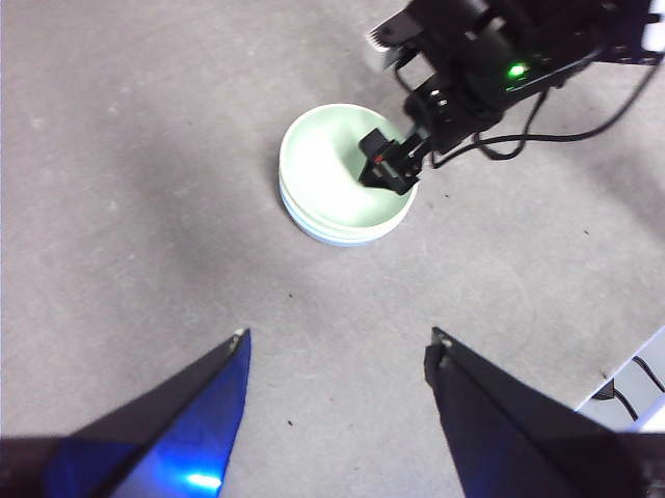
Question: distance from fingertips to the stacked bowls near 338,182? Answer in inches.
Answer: 15.2 in

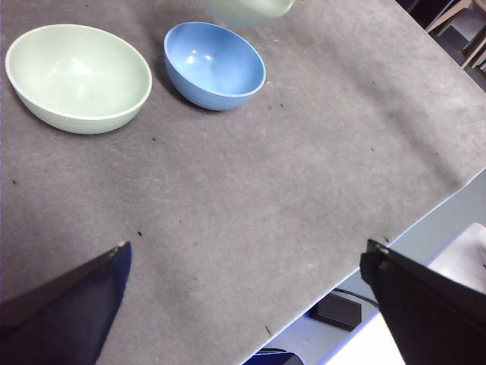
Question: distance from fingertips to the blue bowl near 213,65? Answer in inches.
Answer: 16.5 in

